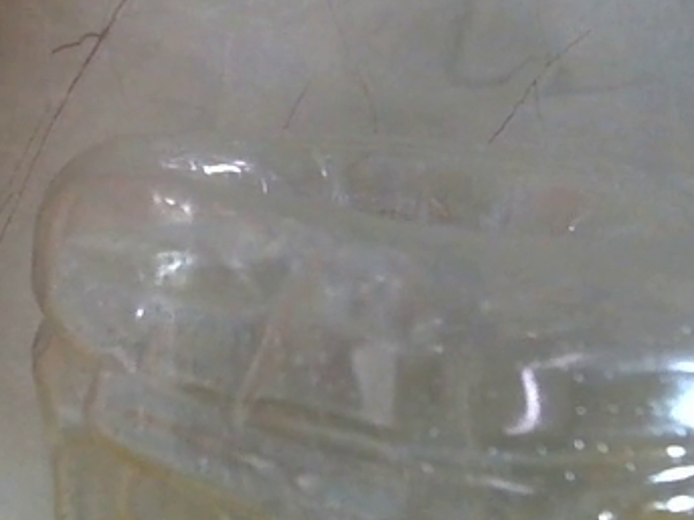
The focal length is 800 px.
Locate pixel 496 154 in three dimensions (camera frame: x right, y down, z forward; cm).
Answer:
(2.0, -1.4, 10.4)

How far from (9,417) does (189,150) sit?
4.9cm

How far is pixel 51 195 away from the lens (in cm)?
11.2

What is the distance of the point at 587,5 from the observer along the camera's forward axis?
0.10m

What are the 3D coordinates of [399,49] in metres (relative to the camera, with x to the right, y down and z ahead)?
(0.007, -0.027, 0.102)

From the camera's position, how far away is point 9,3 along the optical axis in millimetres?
107

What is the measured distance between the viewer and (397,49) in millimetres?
102

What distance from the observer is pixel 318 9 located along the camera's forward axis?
0.337 feet

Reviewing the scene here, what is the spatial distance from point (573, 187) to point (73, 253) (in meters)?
0.07

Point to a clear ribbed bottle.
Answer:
[413, 375]

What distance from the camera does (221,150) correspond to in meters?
0.11

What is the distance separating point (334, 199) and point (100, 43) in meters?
0.04

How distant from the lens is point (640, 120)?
0.10m

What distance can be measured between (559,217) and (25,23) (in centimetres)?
7.6

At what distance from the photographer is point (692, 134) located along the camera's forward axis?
100 mm
